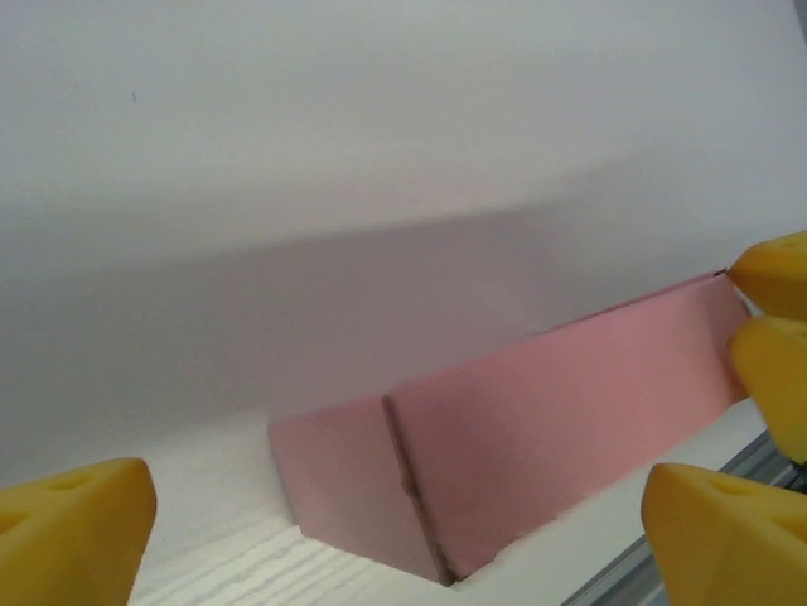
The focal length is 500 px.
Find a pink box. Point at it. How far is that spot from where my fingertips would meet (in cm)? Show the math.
Where the fingertips would meet: at (409, 486), depth: about 9.3 cm
Pink box: at (421, 479), depth: about 10.2 cm
Ahead = object depth - fingertip depth = 10.2 - 9.3 = 0.9 cm
Right of the fingertips: about 0.3 cm
Down from the fingertips: about 0.2 cm
Distance = sqrt(ahead^2 + right^2 + down^2) = sqrt(0.9^2 + 0.3^2 + 0.2^2) = 1.0 cm
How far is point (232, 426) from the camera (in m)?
0.180
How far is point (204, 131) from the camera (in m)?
0.190
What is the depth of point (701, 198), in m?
0.373
